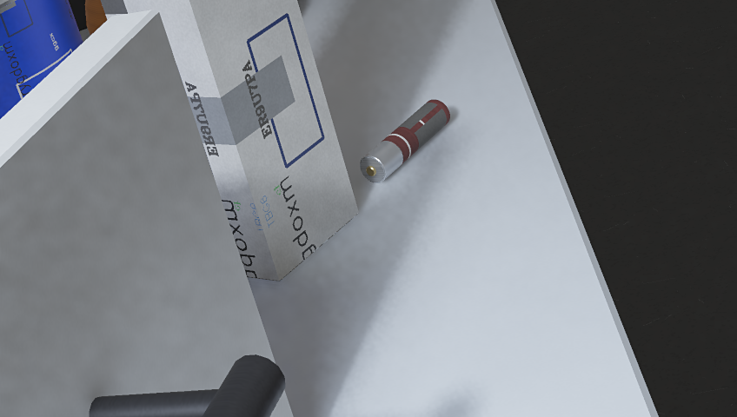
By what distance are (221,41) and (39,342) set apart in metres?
0.19

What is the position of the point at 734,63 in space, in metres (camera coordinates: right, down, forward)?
(0.608, -0.240, 2.605)

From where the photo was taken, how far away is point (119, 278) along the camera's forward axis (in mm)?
313

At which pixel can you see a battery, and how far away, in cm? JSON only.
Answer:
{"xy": [404, 141], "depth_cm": 53.4}

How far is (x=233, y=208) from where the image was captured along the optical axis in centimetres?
47.7

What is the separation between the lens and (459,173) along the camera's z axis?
520 mm

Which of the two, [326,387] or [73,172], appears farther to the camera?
[326,387]

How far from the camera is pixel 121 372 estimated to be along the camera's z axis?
31.0cm

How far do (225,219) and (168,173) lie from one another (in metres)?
0.03

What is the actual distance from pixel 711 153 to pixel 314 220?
191.7 cm

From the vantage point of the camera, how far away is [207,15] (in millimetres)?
449

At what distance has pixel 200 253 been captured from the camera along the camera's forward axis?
34.7 cm

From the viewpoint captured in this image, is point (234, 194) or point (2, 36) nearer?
point (2, 36)

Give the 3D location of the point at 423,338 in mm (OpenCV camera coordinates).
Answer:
(15, 36, 430)

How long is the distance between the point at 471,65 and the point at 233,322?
0.880ft

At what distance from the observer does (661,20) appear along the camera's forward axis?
112.72 inches

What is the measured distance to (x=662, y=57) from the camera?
8.879 ft

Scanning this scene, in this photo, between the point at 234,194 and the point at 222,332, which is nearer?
the point at 222,332
